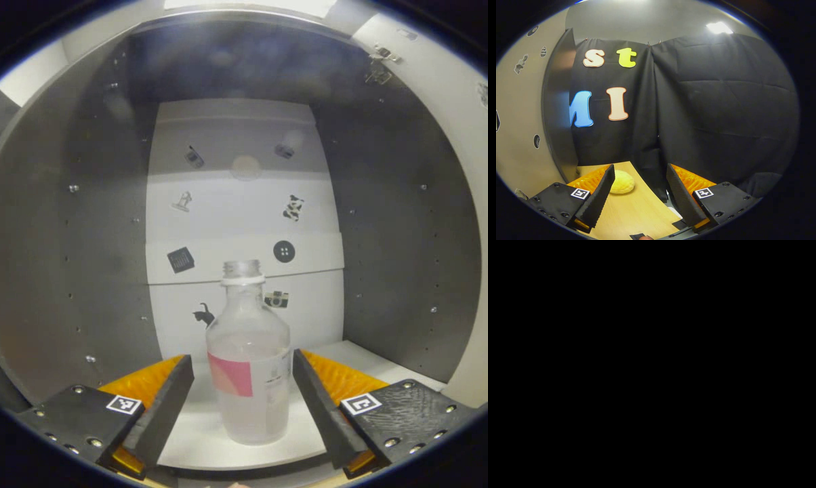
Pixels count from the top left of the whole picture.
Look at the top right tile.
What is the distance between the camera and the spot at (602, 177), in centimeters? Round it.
9
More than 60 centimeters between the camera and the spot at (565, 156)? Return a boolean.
False
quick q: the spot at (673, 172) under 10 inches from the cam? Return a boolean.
True
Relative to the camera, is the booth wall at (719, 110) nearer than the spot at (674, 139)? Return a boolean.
True
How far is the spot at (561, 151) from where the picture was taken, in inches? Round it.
11
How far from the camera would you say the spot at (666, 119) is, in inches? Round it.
32
